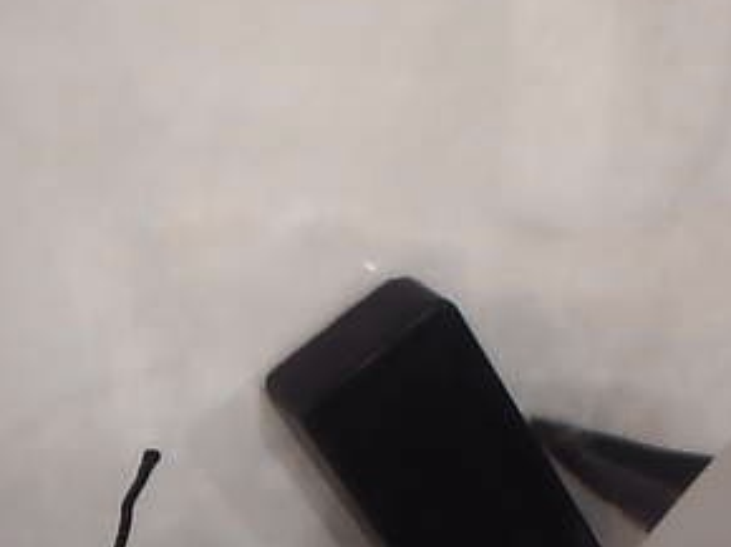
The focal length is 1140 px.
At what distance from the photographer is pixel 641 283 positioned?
1.113ft

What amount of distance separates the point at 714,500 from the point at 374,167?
5.06 inches

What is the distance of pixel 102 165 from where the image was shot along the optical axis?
268mm

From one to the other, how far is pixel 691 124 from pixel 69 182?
17.8 centimetres

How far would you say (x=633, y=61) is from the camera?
319mm

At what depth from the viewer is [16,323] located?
27.1cm

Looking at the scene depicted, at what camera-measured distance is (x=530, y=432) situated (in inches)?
12.02

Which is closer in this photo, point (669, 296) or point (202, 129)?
point (202, 129)

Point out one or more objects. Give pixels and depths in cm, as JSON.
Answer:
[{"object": "eraser", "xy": [442, 492], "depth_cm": 29.9}, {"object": "short black pen stroke", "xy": [127, 510], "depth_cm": 29.6}]

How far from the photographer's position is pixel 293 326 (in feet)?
0.981

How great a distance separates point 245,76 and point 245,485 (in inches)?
4.29

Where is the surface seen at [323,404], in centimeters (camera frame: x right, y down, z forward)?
(-1.0, 3.2, 27.9)

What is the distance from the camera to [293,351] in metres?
0.301

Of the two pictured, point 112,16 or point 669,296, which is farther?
point 669,296

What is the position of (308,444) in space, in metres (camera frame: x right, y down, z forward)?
(-0.015, 0.044, 0.295)

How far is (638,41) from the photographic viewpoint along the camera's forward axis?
0.318 meters

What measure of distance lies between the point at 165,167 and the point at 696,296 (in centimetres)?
16.9
